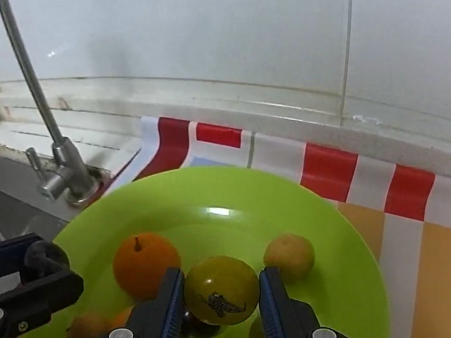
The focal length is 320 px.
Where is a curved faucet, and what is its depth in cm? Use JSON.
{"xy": [20, 52], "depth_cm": 18.7}
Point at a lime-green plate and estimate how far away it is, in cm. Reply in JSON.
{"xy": [331, 228], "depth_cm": 19.1}
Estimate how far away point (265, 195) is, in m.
0.218
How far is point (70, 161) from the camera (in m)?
0.262
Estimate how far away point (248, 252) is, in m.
0.200
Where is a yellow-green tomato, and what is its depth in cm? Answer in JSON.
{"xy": [221, 290], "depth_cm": 11.1}
